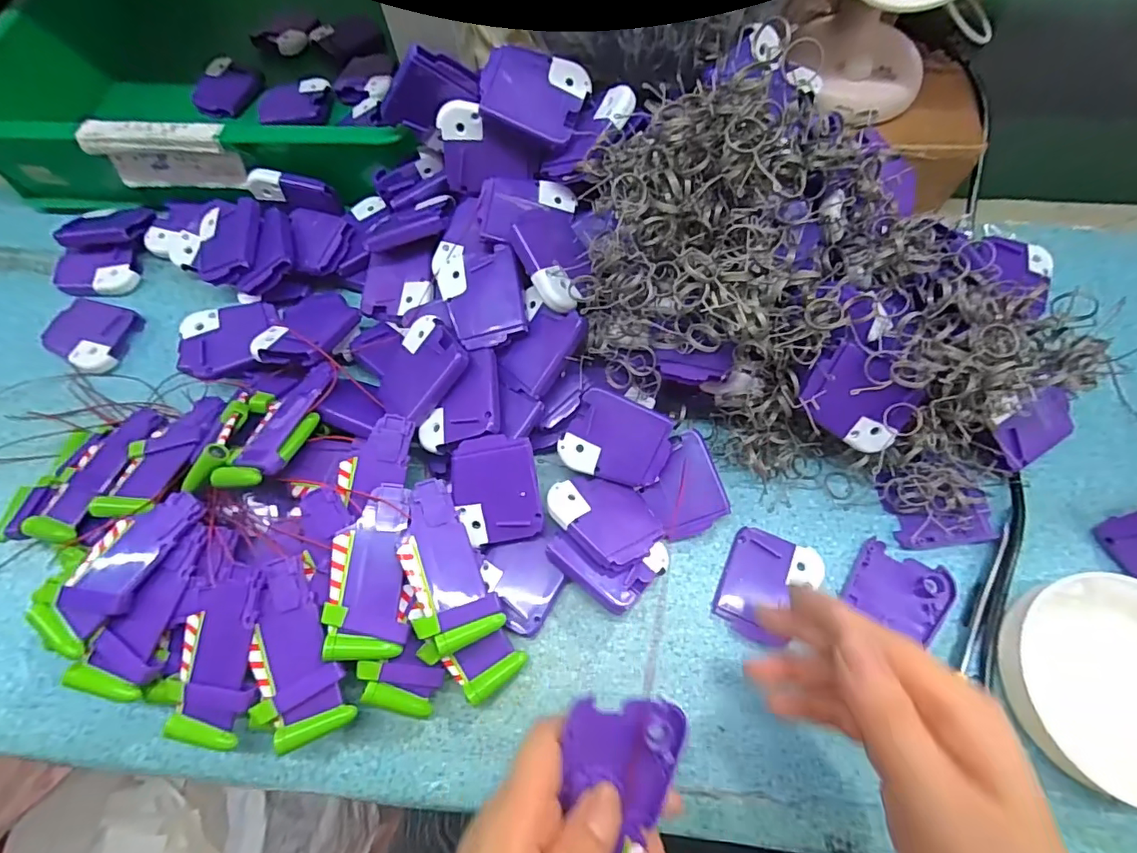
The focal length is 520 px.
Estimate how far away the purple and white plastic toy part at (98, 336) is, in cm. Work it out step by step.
Opposite edges: (120, 306), (76, 370)
Real size ≈ 5.7 cm
Size in the image = √((120 − 76)² + (370 − 306)²) = 78 px
Distance = focal length × real size / size in the image = 520 × 5.7 / 78 = 38.0 cm
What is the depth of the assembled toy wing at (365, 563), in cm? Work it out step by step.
Opposite edges: (375, 489), (376, 661)
Real size ≈ 9.1 cm
Size in the image = √((376 − 375)² + (661 − 489)²) = 172 px
Distance = focal length × real size / size in the image = 520 × 9.1 / 172 = 27.5 cm
